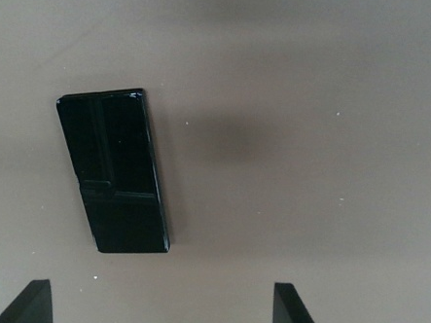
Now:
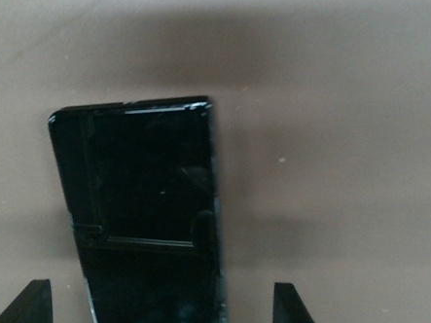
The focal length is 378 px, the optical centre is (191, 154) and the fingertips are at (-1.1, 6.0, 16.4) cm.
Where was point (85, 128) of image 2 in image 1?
[93, 108]
